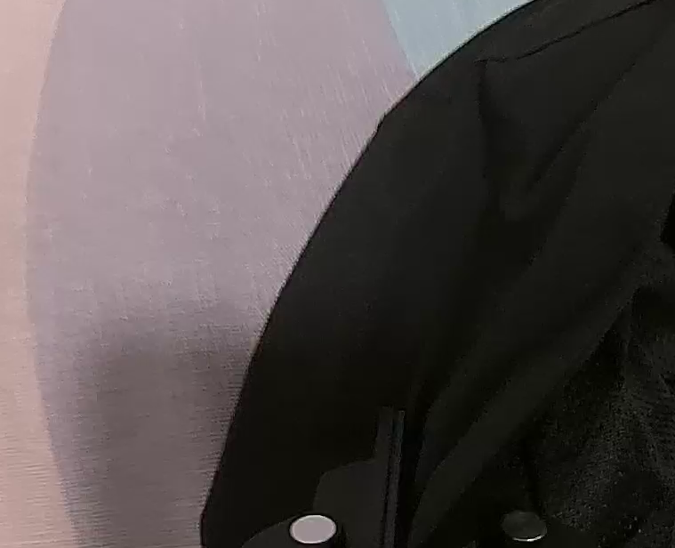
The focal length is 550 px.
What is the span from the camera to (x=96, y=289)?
0.487ft

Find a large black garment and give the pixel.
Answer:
(598,245)

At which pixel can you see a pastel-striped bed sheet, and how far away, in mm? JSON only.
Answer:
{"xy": [154, 157], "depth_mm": 169}

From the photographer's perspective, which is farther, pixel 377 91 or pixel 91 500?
pixel 377 91

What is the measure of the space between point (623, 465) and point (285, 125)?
146mm

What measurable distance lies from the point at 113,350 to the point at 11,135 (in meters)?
0.100

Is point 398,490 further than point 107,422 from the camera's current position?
No

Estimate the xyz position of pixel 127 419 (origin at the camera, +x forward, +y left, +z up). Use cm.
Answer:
(13.3, 5.6, -3.7)

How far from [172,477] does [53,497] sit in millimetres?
35

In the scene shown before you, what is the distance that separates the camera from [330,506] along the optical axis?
8.8 cm

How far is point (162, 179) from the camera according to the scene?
165 mm

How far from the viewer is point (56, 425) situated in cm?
13.1

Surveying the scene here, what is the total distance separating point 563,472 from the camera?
126 mm

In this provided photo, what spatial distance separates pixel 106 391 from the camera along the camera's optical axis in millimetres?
136

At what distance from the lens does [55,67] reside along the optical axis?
189 mm

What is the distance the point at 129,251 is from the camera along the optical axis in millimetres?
154

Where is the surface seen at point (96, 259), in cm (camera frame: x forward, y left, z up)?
(15.3, 7.3, 0.5)

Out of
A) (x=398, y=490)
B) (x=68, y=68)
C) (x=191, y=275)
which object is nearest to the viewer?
(x=398, y=490)

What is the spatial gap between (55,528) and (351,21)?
20.0 centimetres
